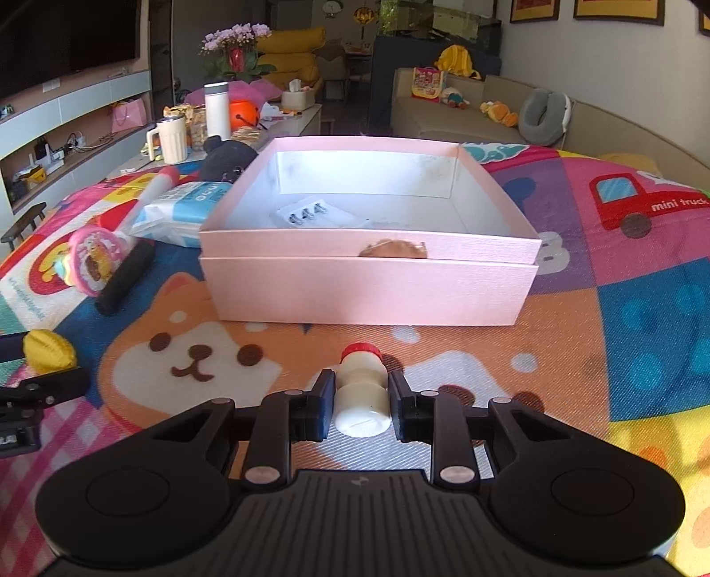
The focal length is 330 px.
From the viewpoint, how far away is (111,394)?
0.151 meters

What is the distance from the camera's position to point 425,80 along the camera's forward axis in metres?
1.740

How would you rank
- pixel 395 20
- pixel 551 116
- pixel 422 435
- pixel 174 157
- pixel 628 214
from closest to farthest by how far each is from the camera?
1. pixel 422 435
2. pixel 628 214
3. pixel 174 157
4. pixel 551 116
5. pixel 395 20

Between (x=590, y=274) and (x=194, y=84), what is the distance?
3900 millimetres

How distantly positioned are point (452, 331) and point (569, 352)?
8.1cm

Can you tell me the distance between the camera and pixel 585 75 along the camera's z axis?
1073 mm

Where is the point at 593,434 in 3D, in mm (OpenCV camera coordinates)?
(131, 76, 142)

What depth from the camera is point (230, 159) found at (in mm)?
287

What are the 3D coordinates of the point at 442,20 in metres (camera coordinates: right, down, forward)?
(0.647, -2.231, 1.882)

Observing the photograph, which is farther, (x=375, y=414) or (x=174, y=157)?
(x=174, y=157)

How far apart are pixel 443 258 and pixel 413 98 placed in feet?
6.715

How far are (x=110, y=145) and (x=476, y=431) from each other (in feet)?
8.957

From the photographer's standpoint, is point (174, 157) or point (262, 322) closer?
point (262, 322)

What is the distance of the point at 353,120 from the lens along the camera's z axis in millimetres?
2827

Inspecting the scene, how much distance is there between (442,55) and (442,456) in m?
2.598

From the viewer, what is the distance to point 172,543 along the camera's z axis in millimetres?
34

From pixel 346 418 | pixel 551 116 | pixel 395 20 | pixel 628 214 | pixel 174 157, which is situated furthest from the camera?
pixel 395 20

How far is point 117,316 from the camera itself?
0.650 ft

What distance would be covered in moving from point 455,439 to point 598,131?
1.335 m

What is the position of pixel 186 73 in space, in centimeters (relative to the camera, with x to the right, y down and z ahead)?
(-180.6, -233.0, 247.3)

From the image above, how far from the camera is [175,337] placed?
190mm

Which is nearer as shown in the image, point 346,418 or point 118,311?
point 346,418

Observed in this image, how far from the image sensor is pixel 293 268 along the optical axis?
179mm
